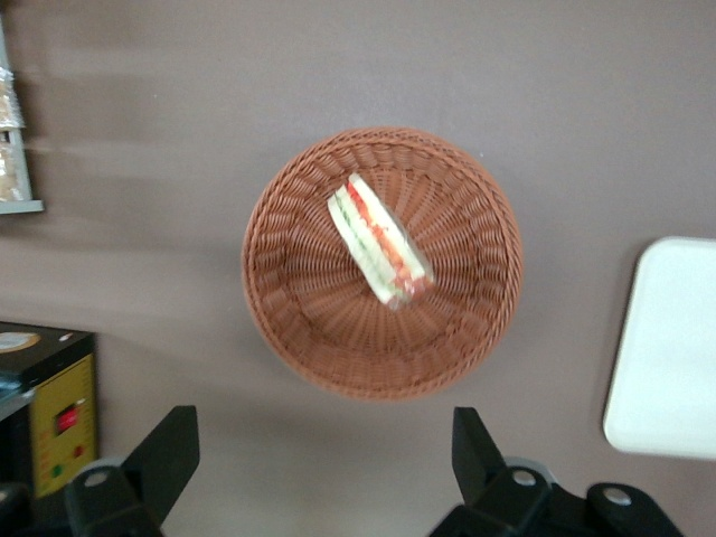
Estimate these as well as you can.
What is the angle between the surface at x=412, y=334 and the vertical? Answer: 88°.
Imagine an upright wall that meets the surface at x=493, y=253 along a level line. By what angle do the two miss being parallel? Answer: 29°.
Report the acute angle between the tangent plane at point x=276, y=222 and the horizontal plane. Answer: 61°.
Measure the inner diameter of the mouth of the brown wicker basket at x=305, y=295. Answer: 10.8 in.
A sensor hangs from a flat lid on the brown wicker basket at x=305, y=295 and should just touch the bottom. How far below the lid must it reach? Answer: 1.8 in.
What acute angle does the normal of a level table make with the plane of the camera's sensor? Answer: 78°.
